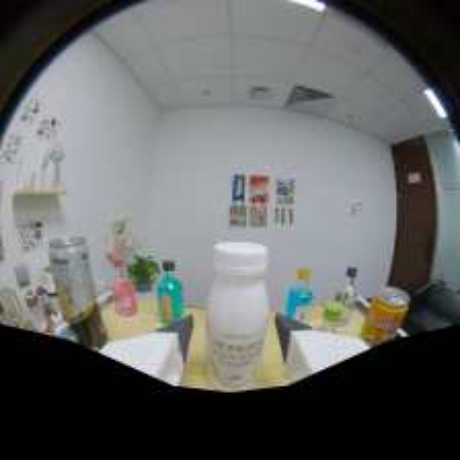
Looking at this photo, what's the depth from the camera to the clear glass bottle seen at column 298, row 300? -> 221 mm.
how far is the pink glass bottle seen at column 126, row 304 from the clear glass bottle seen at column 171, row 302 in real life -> 86 mm.
